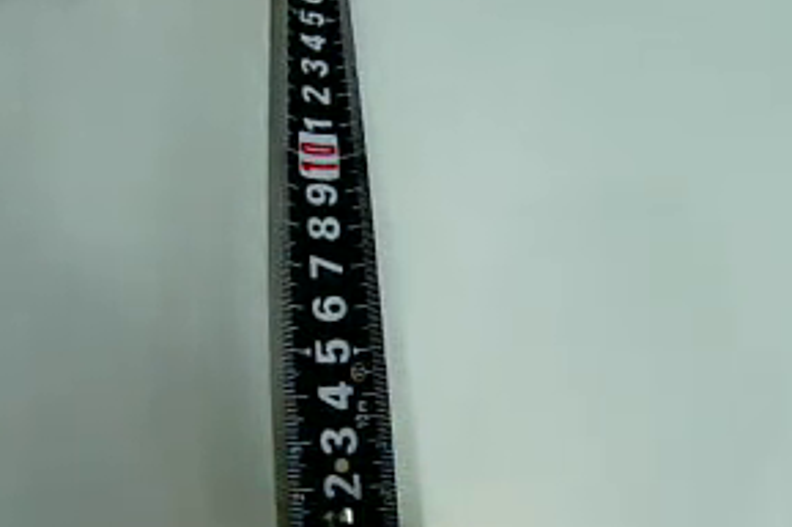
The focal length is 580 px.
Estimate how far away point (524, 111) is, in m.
0.165
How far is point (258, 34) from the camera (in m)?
0.175
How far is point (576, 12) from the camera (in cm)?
17.9
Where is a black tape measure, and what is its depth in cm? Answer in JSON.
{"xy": [332, 404], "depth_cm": 11.7}
